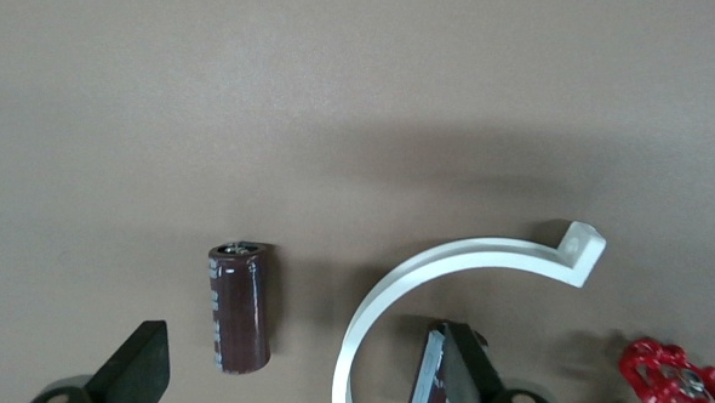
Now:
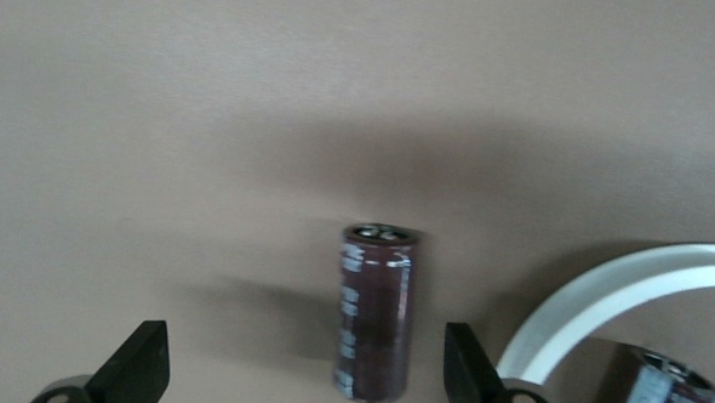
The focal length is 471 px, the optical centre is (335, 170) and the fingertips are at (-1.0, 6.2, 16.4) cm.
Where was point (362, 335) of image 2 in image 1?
[224, 324]
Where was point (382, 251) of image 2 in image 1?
[236, 262]
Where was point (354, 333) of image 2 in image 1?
[218, 322]
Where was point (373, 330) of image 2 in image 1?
[232, 320]
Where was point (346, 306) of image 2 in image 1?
[212, 304]
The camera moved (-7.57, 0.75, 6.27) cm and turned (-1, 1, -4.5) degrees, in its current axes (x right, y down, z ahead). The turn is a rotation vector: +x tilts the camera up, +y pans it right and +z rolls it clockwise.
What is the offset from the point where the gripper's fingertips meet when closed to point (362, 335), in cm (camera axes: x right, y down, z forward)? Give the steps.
In image 1: (224, 324)
Lens distortion: small
With the camera's turn undone = (224, 324) rotated by (1, -1, 4.5) degrees = (204, 306)
Parallax in x = 204 - 362 = -158 px
Pixels from centre = 204 - 335 = -131 px
Depth = (focal length * move right - pixels from centre * move ahead) / parallax = (471 * (-7.57) - (-131) * 6.27) / (-158) = (-3565.47 - (-821.37)) / (-158) = -2744.1 / (-158) = 17.4 cm
Right of the camera = (x - centre x) * depth / focal length = (362 - 335) * 17.4 / 471 = 1.0 cm
Down from the camera = (y - centre y) * depth / focal length = (335 - 170) * 17.4 / 471 = 6.1 cm
Offset = (right, down, depth) - fingertips = (1.0, 6.1, 17.4) - (-1.0, 6.2, 16.4) = (2.0, -0.1, 1.0) cm
Between the fingers? maybe
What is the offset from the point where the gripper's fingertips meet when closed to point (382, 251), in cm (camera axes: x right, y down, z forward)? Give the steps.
In image 1: (236, 262)
Lens distortion: small
With the camera's turn undone = (236, 262) rotated by (1, -1, 4.5) degrees = (221, 245)
Parallax in x = 221 - 382 = -161 px
Pixels from centre = 221 - 335 = -114 px
Depth = (focal length * move right - pixels from centre * move ahead) / parallax = (471 * (-7.57) - (-114) * 6.27) / (-161) = (-3565.47 - (-714.78)) / (-161) = -2850.69 / (-161) = 17.7 cm
Right of the camera = (x - centre x) * depth / focal length = (382 - 335) * 17.7 / 471 = 1.8 cm
Down from the camera = (y - centre y) * depth / focal length = (251 - 170) * 17.7 / 471 = 3.0 cm
Offset = (right, down, depth) - fingertips = (1.8, 3.0, 17.7) - (-1.0, 6.2, 16.4) = (2.8, -3.2, 1.3) cm
Between the fingers? no
